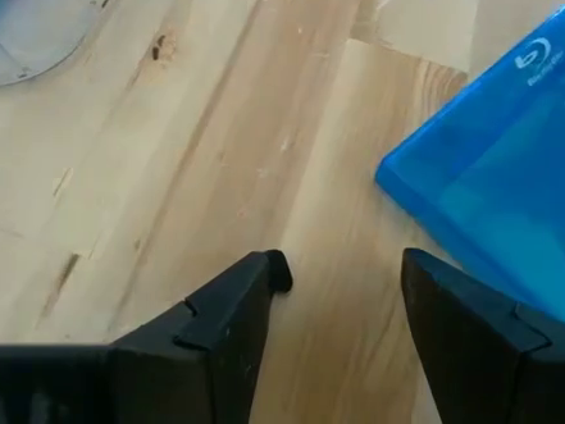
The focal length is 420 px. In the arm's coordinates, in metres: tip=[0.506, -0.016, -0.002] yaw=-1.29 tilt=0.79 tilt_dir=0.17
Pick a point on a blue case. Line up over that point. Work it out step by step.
Blue case: pixel (550, 174)
Spot straight below the gripper: (337, 274)
Error right in the picture: about 0.057 m
Error up in the picture: about 0.024 m
Picture right, in the arm's axes = (cos(yaw), sin(yaw)) = (cos(-1.29), sin(-1.29)) = (0.277, -0.961)
Picture up, in the arm's axes = (-sin(yaw), cos(yaw)) = (0.961, 0.277)
Move = error right * picture right + error up * picture up = 0.057 * (0.277, -0.961) + 0.024 * (0.961, 0.277) = (0.039, -0.048) m
New position = tip + move = (0.506, -0.016) + (0.039, -0.048) = (0.545, -0.064) m
Distance to move = sqrt(0.039^2 + (-0.048)^2) = 0.062 m
Lined up to begin with (within 0.02 m)? 0.062 >= 0.02, so no
